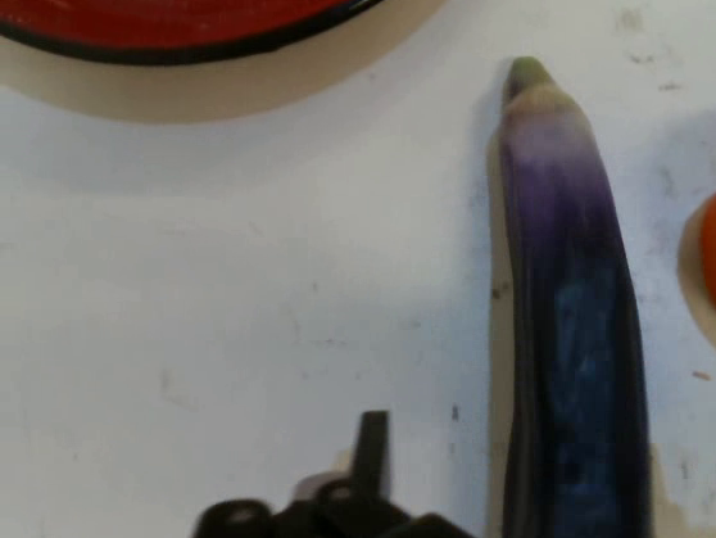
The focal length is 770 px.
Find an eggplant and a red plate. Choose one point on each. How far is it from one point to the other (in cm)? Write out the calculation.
Eggplant: pixel (578, 475), depth ≈ 20.9 cm
Red plate: pixel (109, 26), depth ≈ 25.1 cm
Gap in the image plane ≈ 19.5 cm
Depth gap = 25.1 − 20.9 = 4.2 cm
Straight-line distance = √(gap in the image plane² + depth gap²) = √(19.5² + 4.2²) = 19.9 cm
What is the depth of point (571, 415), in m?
0.213
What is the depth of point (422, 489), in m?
0.245
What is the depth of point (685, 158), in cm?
25.4
